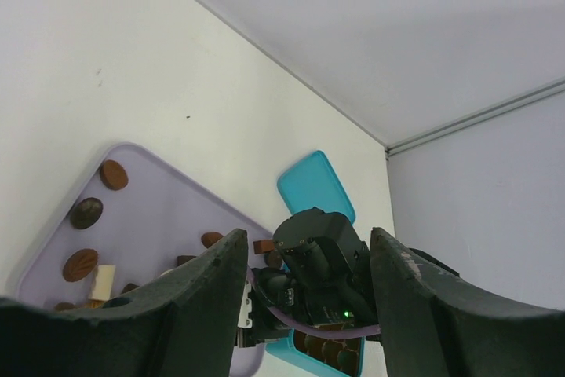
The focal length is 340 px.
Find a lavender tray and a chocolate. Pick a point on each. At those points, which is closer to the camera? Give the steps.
Lavender tray: at (162, 211), depth ≈ 43.3 cm
Chocolate: at (85, 212), depth ≈ 34.9 cm
Comparison: 34.9 < 43.3
Closer: chocolate
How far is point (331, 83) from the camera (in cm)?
83.8
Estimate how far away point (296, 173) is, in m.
0.667
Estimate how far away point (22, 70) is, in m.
0.358
